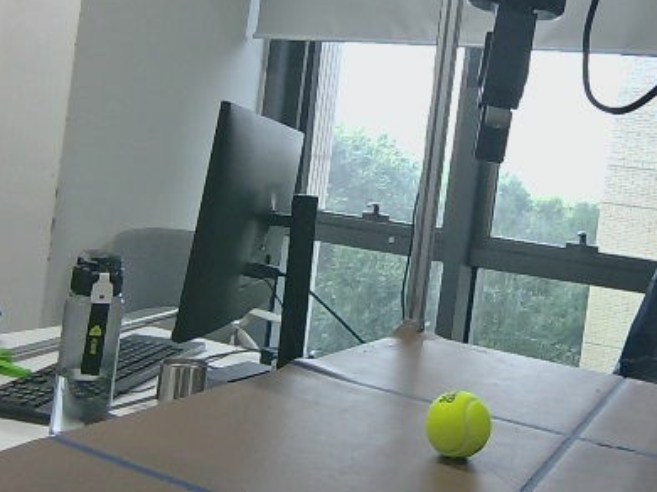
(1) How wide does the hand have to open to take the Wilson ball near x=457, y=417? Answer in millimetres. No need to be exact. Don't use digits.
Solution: sixty-six millimetres
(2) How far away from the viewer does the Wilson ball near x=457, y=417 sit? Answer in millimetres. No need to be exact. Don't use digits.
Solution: seven hundred seventy-three millimetres
